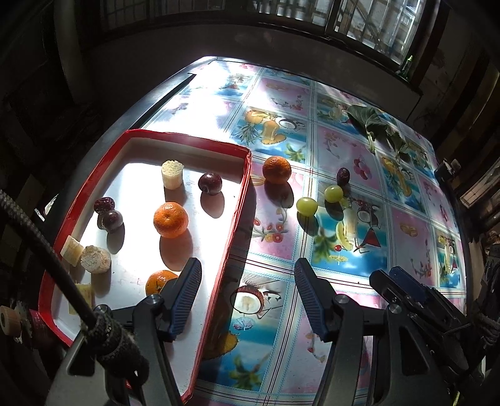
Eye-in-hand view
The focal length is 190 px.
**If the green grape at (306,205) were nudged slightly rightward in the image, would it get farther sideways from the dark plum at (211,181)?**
yes

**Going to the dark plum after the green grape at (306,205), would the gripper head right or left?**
left

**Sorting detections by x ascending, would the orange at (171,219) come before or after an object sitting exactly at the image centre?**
before

